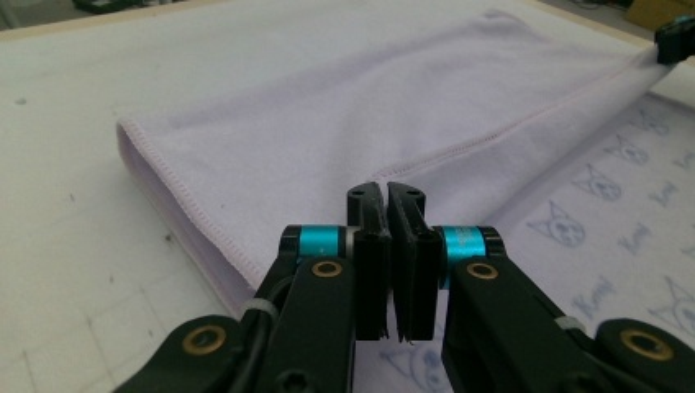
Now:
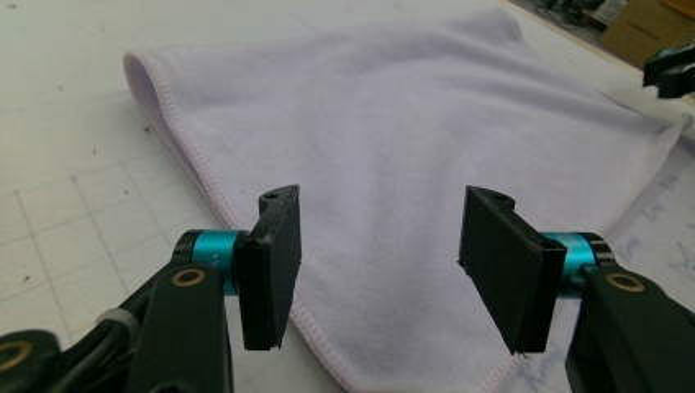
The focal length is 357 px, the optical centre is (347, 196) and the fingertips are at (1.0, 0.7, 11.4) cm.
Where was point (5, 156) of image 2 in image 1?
[13, 302]
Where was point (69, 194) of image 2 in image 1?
[85, 346]
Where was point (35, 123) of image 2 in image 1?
[45, 249]
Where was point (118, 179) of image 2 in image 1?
[141, 314]
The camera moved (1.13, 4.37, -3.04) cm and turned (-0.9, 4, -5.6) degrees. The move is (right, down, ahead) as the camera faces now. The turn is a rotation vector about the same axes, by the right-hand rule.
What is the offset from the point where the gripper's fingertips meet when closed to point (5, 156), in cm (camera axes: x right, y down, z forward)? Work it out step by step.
In image 1: (13, 302)
Lens distortion: small
With the camera's turn undone = (13, 302) rotated by (0.9, -4, 5.6) degrees = (-45, 267)
Disparity in y = 267 - 156 = 111 px
Pixels from centre = 267 - 196 = 71 px
Depth = (focal length * move down - pixels from centre * move ahead) / disparity = (357 * 4.37 - 71 * (-3.04)) / 111 = (1560.09 - (-215.84)) / 111 = 1775.93 / 111 = 16.0 cm
Right of the camera: about -15.5 cm
Down from the camera: about -1.8 cm
From the fingertips = (right, down, depth) - fingertips = (-15.5, -1.8, 16.0) - (1.0, 0.7, 11.4) = (-16.5, -2.5, 4.6) cm
Between the fingers? no
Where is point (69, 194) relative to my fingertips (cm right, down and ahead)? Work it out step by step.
In image 1: (85, 346)
Lens distortion: small
With the camera's turn undone = (85, 346) rotated by (0.9, -4, 5.6) degrees = (32, 319)
Disparity in y = 319 - 194 = 125 px
Pixels from centre = 319 - 196 = 123 px
Depth = (focal length * move down - pixels from centre * move ahead) / disparity = (357 * 4.37 - 123 * (-3.04)) / 125 = (1560.09 - (-373.92)) / 125 = 1934.01 / 125 = 15.5 cm
Right of the camera = (x - centre x) * depth / focal length = (69 - 347) * 15.5 / 357 = -12.1 cm
Down from the camera = (y - centre y) * depth / focal length = (194 - 196) * 15.5 / 357 = -0.1 cm
From the fingertips = (right, down, depth) - fingertips = (-12.1, -0.1, 15.5) - (1.0, 0.7, 11.4) = (-13.1, -0.8, 4.1) cm
Between the fingers? no
